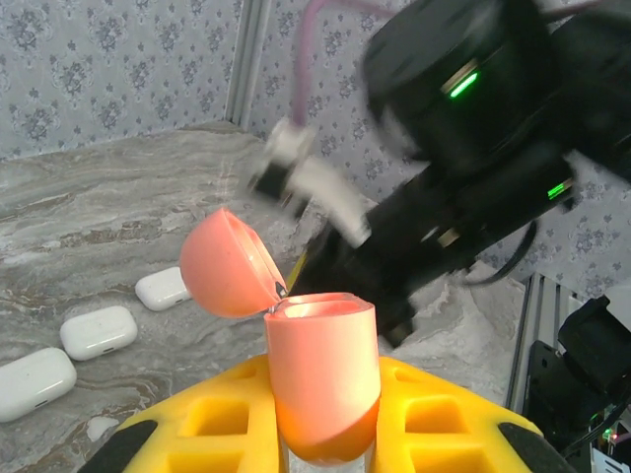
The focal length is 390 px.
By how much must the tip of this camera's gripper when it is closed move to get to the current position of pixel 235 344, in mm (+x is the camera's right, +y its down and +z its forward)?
(-90, 76, 308)

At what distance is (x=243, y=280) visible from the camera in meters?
0.067

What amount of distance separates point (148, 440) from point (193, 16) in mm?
807

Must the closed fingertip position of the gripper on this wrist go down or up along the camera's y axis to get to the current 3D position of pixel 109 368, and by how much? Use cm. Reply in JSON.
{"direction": "down", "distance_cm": 8.2}

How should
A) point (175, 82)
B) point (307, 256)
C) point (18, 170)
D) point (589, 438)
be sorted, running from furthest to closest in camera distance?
point (175, 82) → point (18, 170) → point (589, 438) → point (307, 256)

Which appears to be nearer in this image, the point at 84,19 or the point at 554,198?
the point at 554,198

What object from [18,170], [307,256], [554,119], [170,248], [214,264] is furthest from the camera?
[18,170]

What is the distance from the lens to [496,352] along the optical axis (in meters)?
0.508

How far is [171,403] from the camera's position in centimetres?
6.8

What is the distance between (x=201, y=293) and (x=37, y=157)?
0.639 m

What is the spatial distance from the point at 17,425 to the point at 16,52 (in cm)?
47.4

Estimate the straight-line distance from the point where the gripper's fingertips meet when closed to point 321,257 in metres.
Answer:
0.127

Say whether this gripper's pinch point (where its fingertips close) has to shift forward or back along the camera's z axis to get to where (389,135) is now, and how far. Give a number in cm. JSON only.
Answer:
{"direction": "forward", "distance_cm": 8.1}

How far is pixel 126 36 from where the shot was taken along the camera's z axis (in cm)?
61.7

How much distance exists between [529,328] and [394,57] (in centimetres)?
54.4

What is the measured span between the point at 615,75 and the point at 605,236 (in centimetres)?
59.8

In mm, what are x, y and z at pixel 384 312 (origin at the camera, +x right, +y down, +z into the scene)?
(33, 40, 203)

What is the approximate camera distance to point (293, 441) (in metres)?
0.060

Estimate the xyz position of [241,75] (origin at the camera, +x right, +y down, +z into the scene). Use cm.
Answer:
(-17.9, -36.4, 86.8)

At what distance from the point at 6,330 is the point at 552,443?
54.2 centimetres

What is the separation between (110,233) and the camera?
478mm

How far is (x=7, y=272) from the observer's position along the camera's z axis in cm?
39.0

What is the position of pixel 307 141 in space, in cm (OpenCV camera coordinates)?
(-0.7, -4.8, 19.5)

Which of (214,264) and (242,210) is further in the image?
(242,210)

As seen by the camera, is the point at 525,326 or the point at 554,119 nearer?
the point at 554,119

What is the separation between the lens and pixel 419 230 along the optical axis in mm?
205

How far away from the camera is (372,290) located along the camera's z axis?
7.87 inches
